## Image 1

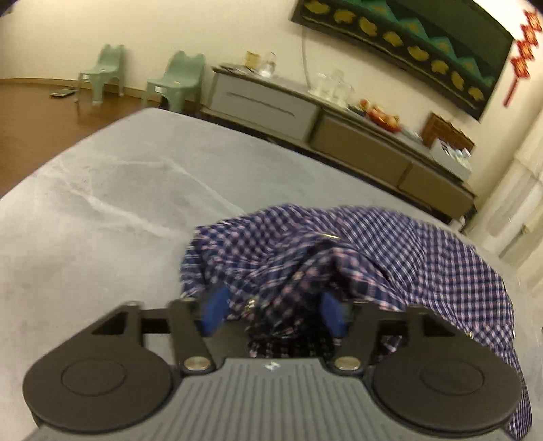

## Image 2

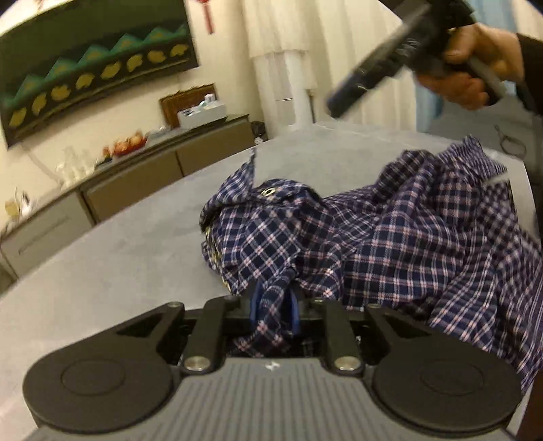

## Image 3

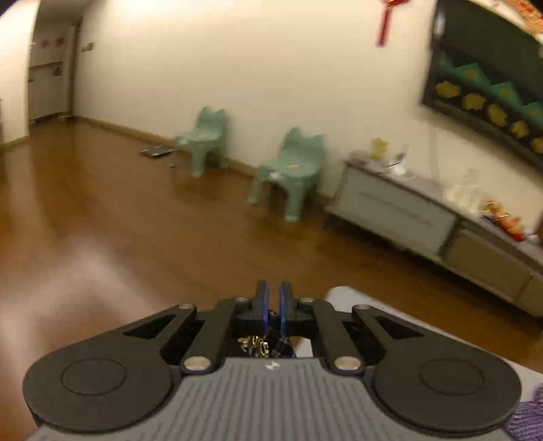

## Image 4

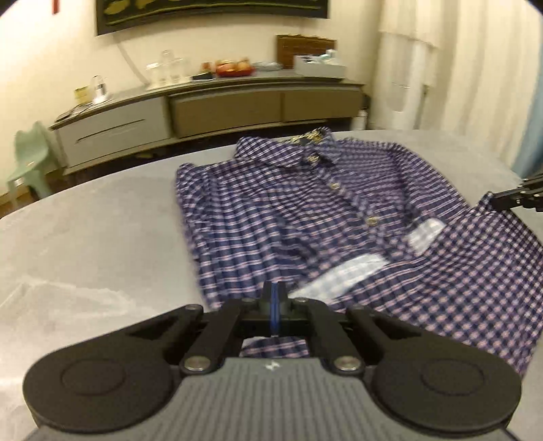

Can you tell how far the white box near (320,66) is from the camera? 1156 millimeters.
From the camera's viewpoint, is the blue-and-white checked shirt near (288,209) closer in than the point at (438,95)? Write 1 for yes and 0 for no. 1
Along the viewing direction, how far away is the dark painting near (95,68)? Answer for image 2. 973 millimeters.
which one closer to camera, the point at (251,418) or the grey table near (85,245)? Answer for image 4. The point at (251,418).
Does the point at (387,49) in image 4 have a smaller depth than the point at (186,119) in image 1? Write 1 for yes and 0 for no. 0
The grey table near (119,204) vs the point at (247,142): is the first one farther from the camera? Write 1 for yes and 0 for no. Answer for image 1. 0
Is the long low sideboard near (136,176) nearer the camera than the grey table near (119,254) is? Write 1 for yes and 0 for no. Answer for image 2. 0
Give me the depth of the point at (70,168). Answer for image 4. 1014 millimeters.
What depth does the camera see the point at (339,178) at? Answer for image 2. 416 millimeters.
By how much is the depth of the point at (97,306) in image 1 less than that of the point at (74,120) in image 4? 692 millimeters.
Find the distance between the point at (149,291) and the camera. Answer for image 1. 217 millimeters.
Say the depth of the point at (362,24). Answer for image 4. 1313 millimeters.
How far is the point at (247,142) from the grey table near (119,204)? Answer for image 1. 306 millimeters.
